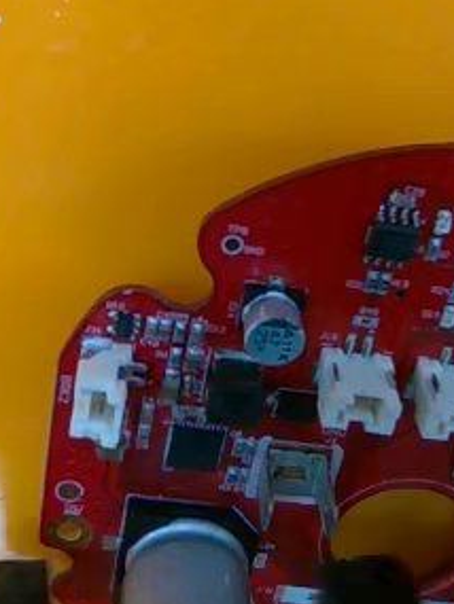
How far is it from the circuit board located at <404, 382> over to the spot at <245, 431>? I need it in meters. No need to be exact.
0.02m

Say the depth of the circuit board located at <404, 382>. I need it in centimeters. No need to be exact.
10cm

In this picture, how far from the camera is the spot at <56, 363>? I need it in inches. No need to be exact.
4in

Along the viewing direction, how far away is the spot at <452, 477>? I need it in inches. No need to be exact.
4in

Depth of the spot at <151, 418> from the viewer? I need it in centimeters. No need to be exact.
10cm

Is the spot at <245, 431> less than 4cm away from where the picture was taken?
nope

